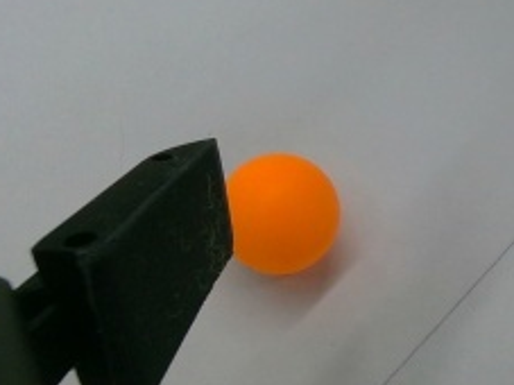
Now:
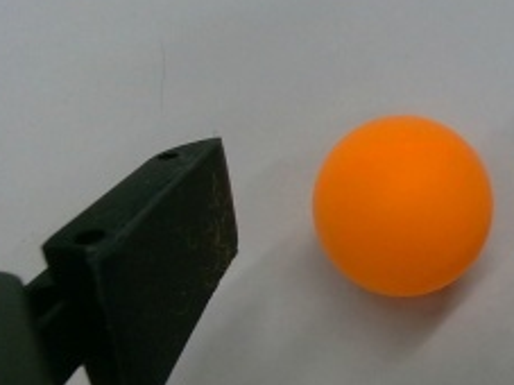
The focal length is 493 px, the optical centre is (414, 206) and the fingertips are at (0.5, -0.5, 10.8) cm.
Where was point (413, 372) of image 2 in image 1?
[300, 331]
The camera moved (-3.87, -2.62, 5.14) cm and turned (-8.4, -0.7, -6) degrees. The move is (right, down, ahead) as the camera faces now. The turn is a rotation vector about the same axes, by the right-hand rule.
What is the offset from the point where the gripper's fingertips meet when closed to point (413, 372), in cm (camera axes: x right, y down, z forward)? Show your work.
In image 1: (300, 331)
Lens distortion: small
Without the rotation = (300, 331) rotated by (8.4, 0.7, 6) degrees = (301, 244)
Parallax in y = 244 - 372 = -128 px
Pixels from centre = 244 - 206 = 38 px
Depth = (focal length * move down - pixels from centre * move ahead) / parallax = (493 * (-2.62) - 38 * 5.14) / (-128) = (-1291.66 - 195.32) / (-128) = -1486.98 / (-128) = 11.6 cm
Right of the camera = (x - centre x) * depth / focal length = (413 - 414) * 11.6 / 493 = 0.0 cm
Down from the camera = (y - centre y) * depth / focal length = (372 - 206) * 11.6 / 493 = 3.9 cm
Offset = (right, down, depth) - fingertips = (0.0, 3.9, 11.6) - (0.5, -0.5, 10.8) = (-0.5, 4.4, 0.8) cm
Between the fingers? no
